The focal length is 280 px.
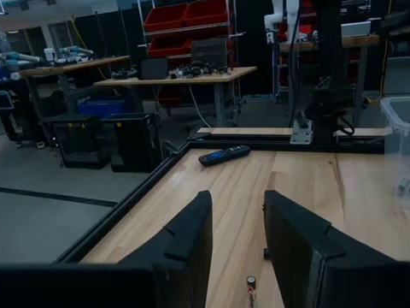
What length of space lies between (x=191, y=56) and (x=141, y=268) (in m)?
3.463

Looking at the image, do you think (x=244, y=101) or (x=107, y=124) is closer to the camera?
(x=107, y=124)

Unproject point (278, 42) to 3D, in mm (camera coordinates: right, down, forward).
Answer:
(703, -1071, 2647)

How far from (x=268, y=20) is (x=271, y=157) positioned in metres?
2.272

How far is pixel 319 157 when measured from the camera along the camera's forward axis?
2.188 ft

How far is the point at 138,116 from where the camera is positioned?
2525 millimetres

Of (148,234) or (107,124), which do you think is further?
(107,124)

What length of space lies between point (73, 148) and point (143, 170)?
2.802ft

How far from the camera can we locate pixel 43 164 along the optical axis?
3113 mm

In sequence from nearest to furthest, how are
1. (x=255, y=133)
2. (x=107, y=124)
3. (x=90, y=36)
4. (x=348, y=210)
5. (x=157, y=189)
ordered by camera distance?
(x=348, y=210) → (x=157, y=189) → (x=255, y=133) → (x=107, y=124) → (x=90, y=36)

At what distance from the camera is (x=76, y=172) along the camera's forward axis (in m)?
2.814

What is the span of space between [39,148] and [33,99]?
26.13 inches

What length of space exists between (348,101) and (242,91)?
3.349 m

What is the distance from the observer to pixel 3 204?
7.748 ft

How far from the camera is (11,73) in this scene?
10.983 ft

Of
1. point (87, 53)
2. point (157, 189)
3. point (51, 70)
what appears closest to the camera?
point (157, 189)

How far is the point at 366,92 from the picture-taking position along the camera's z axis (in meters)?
3.450

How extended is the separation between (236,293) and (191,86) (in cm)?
297.1

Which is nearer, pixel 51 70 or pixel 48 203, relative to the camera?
pixel 48 203

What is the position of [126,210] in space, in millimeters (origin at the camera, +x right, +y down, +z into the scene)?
(-153, 111, 542)

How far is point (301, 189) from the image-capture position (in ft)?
1.789

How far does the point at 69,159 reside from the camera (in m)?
2.958

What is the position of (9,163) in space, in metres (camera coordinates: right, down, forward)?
(-2.300, 0.116, 3.258)
